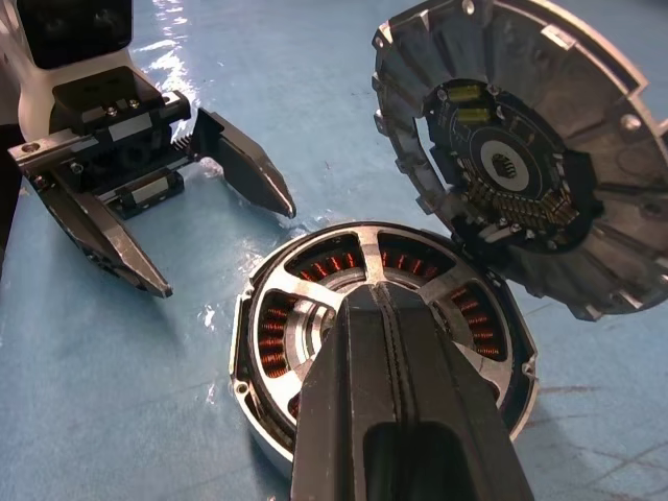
Seen from the camera, the lid located at [527, 157] lies at a depth of 10 cm.
The camera's distance to the spoked rotor located at [365, 273] comes out to 14 cm.
When point [240, 396] and point [619, 357] are compared by distance to the camera, the closer is point [240, 396].
Point [365, 277] has a depth from the camera of 14 cm.
